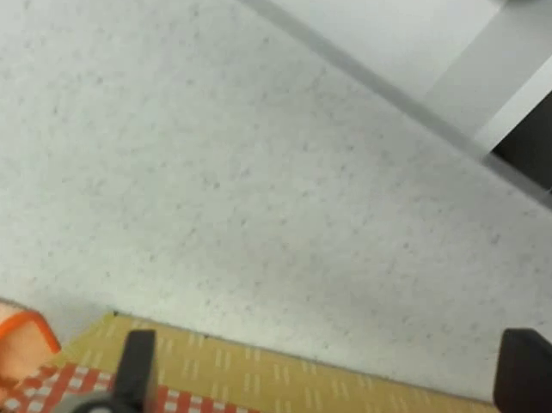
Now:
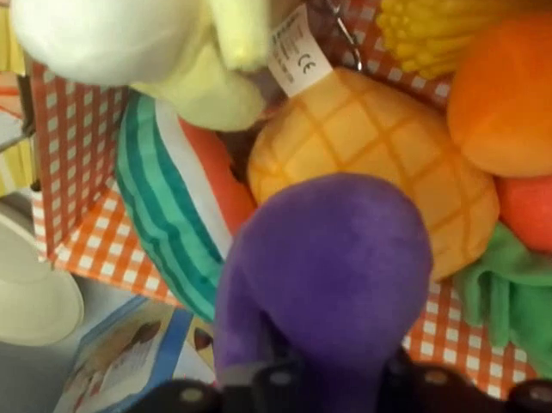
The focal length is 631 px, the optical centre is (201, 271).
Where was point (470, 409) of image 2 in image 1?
on the gripper
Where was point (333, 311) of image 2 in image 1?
out of view
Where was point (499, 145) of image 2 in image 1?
out of view
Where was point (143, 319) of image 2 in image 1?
out of view
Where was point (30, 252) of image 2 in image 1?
out of view
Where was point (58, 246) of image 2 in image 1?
out of view
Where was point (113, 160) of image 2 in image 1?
out of view
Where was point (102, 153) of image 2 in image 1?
out of view
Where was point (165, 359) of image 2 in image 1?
out of view
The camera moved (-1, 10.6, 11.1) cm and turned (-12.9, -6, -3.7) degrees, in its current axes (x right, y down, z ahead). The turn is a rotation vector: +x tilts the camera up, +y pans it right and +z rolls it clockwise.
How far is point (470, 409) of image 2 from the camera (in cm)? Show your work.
In image 1: it moves with the camera, so can't triangulate
Depth ≈ 11.5 cm
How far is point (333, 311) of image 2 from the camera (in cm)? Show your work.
In image 1: out of view, so can't triangulate
Depth ≈ 13.7 cm
